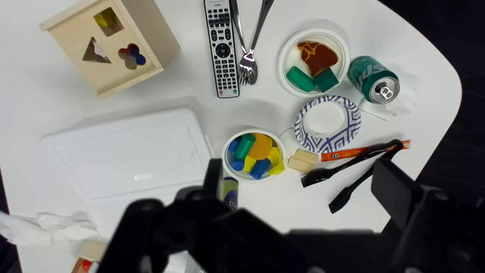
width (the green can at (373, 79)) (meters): 0.065
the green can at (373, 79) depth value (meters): 0.510
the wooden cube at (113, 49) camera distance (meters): 0.450
